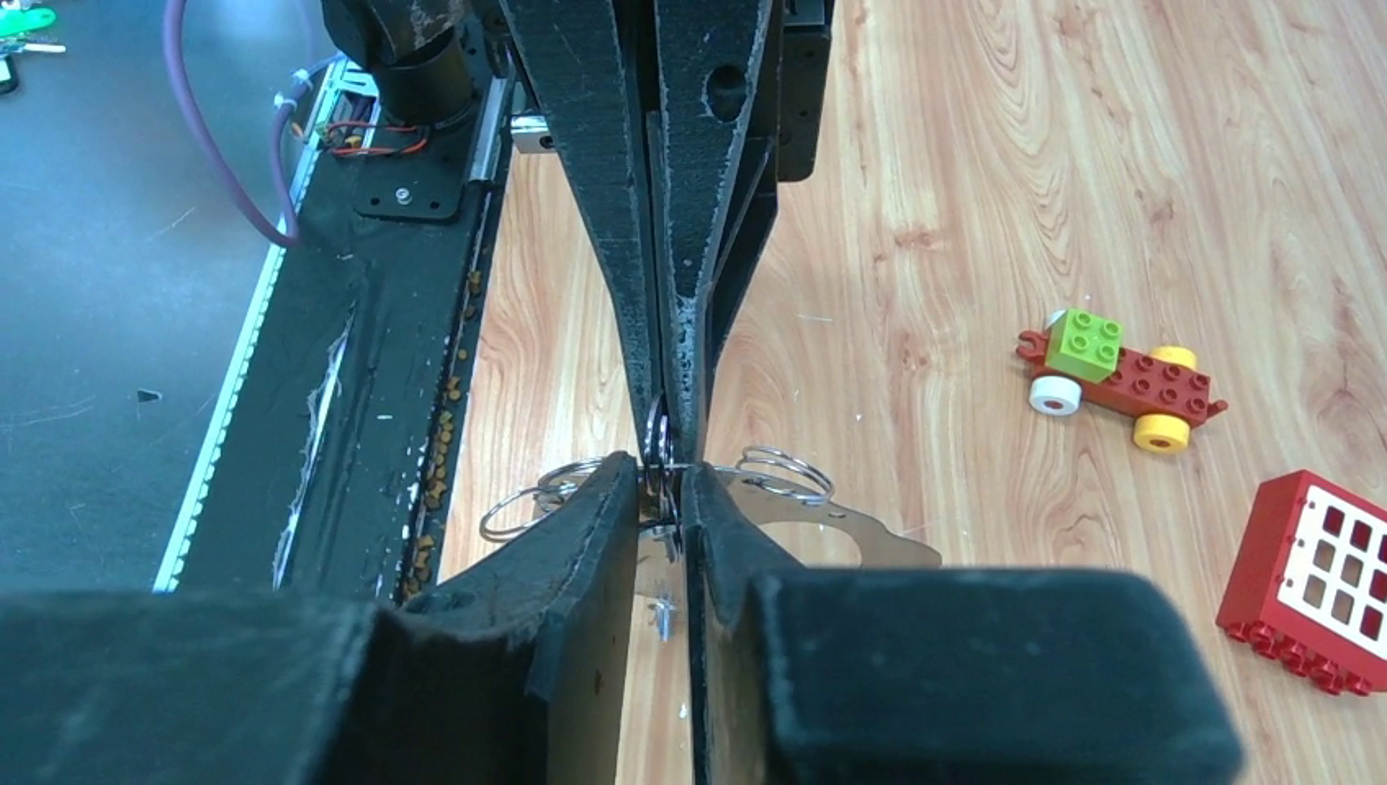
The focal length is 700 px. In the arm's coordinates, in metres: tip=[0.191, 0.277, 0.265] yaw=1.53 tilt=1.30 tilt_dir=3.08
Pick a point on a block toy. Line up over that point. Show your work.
Block toy: pixel (1302, 609)
Where the gripper would land: (644, 611)
Offset right in the picture: about 0.336 m
Offset up in the picture: about -0.001 m
Picture right, in the arm's axes = (cos(yaw), sin(yaw)) = (cos(1.53), sin(1.53)) = (0.041, 0.999)
Picture up, in the arm's axes = (-sin(yaw), cos(yaw)) = (-0.999, 0.041)
Move = offset right * picture right + offset up * picture up = 0.336 * (0.041, 0.999) + (-0.001) * (-0.999, 0.041) = (0.015, 0.336) m
Goal = tip + move = (0.191, 0.277) + (0.015, 0.336) = (0.206, 0.613) m
Length of the move = sqrt(0.015^2 + 0.336^2) = 0.336 m
Lined up to begin with (within 0.02 m)? 0.336 >= 0.02, so no
